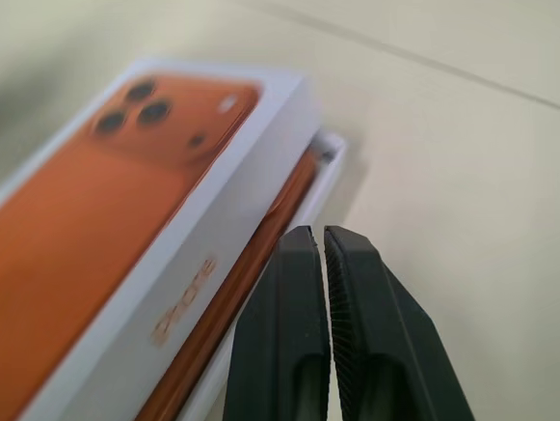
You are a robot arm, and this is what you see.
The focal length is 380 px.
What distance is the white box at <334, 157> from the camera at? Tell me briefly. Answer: The white box at <334, 157> sits 17 centimeters from the camera.
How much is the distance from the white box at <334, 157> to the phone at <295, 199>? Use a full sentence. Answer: The segment joining the white box at <334, 157> and the phone at <295, 199> has a length of 4 centimeters.
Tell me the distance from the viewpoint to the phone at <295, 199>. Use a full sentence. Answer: Relative to the camera, the phone at <295, 199> sits at a depth of 15 centimeters.
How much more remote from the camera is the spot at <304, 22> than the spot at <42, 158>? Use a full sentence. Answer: The additional distance from the camera to the spot at <304, 22>, beyond the spot at <42, 158>, is 9 centimeters.
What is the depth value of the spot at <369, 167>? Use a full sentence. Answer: In this image, the depth of the spot at <369, 167> is roughly 17 centimeters.
